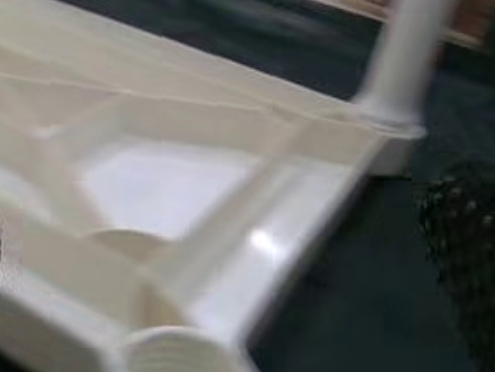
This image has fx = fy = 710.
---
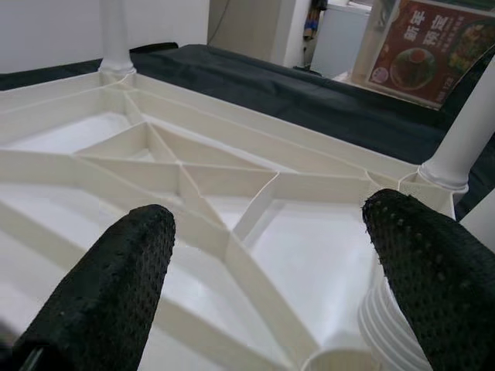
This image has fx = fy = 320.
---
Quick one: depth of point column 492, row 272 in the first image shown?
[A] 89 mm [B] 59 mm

[A] 89 mm

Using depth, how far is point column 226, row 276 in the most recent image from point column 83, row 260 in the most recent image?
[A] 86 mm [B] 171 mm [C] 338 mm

[B] 171 mm

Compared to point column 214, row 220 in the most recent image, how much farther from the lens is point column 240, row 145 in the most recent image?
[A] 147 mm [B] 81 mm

[A] 147 mm

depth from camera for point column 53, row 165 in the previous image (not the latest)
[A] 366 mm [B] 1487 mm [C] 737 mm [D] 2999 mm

[A] 366 mm

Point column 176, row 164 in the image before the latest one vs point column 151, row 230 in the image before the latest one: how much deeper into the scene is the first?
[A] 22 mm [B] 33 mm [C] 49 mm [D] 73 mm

[D] 73 mm

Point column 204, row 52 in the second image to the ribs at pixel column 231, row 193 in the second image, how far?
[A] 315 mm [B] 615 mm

[B] 615 mm

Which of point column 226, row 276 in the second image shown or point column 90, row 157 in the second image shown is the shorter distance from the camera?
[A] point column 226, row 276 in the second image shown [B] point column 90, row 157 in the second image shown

[A] point column 226, row 276 in the second image shown

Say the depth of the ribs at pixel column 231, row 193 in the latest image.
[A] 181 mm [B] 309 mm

[B] 309 mm

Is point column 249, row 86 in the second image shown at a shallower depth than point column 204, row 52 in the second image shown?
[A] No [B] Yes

[B] Yes

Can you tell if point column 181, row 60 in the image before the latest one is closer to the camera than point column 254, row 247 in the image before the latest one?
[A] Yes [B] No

[B] No

